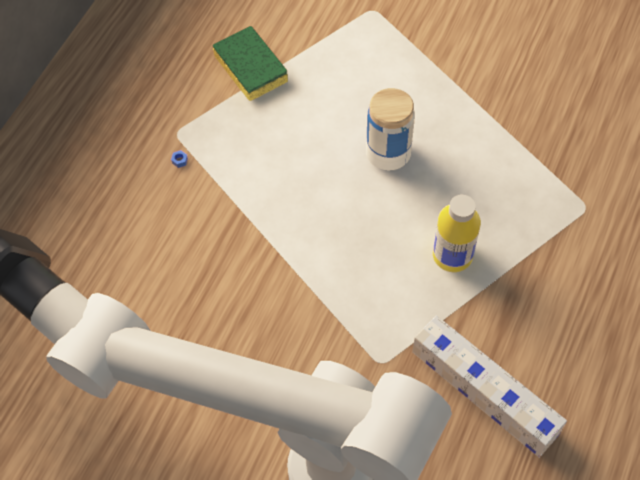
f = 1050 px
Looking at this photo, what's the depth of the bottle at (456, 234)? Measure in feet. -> 4.1
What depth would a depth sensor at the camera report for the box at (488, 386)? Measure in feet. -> 4.0
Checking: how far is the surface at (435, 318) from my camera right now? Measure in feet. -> 4.1
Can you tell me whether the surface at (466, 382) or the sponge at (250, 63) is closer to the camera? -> surface at (466, 382)
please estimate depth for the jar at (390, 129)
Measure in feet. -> 4.3
